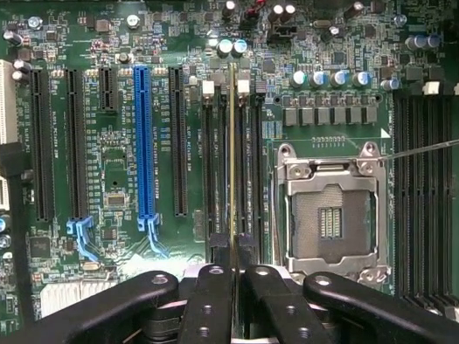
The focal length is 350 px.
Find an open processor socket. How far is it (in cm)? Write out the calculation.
Position in the image: (330, 217)
Endpoints: (286, 217), (386, 212)
Size in the image = sqrt((386 - 286)**2 + (217 - 212)**2) = 100 px
True size ~ 6.7 cm
Distance from the camera = focal length * true size / size in the image = 350 * 6.7 / 100 = 23.4 cm
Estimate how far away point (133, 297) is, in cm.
9.0
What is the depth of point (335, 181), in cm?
21.6
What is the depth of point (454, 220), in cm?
22.7
